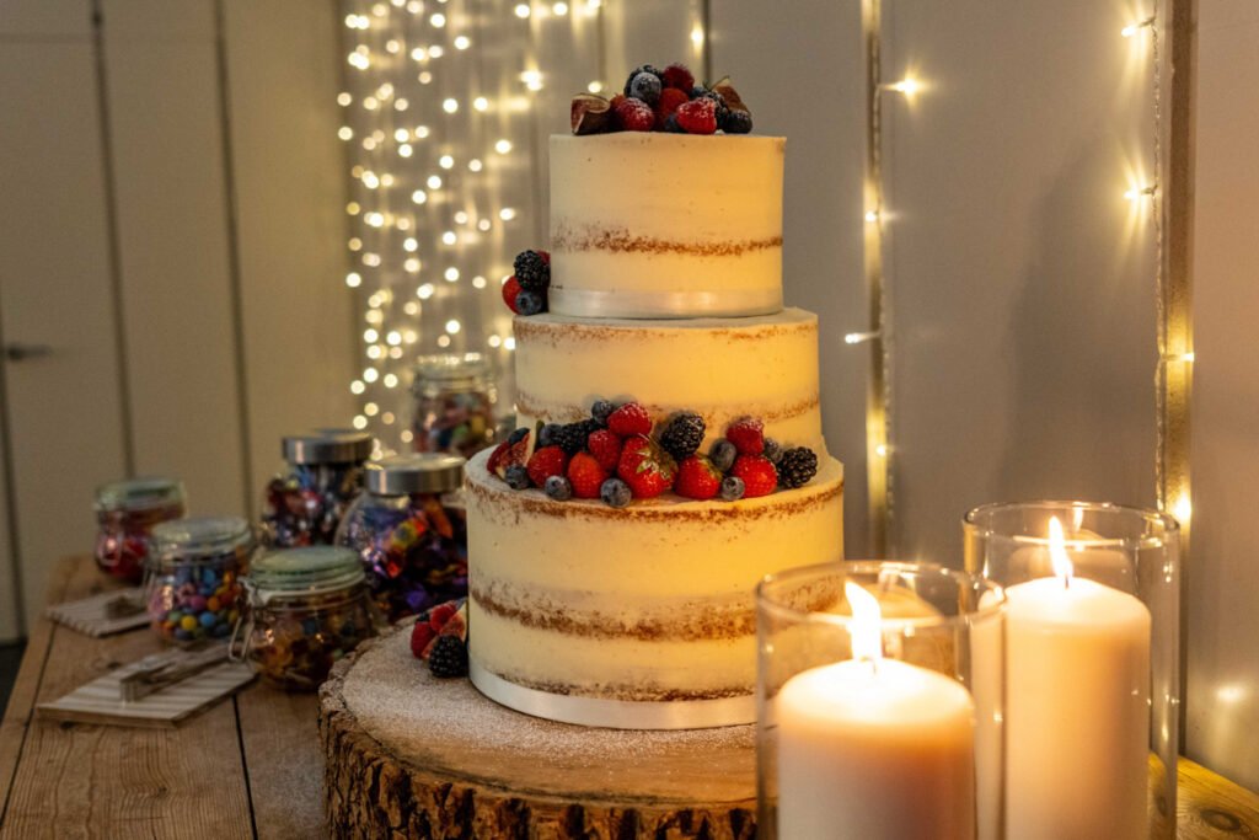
Given the wedding cake near (648, 423) and the small tongs near (170, 672), return the one farther from the camera. Answer: small tongs
The wedding cake near (648, 423) length in feet? Number only. Answer: 1.4
Would a 1ft slot accommodate the wedding cake near (648, 423) widthwise? Return a boolean. Answer: true
What's the glass jar with sweets near (411, 531)'s width in feet? Number only. Answer: 0.4
Depth estimate for the glass jar with sweets near (411, 531), please. (Unit: feet) Number only. Answer: 5.8
Determine the length of the jar lid near (304, 571). (Unit: feet) Number only. Answer: 0.3
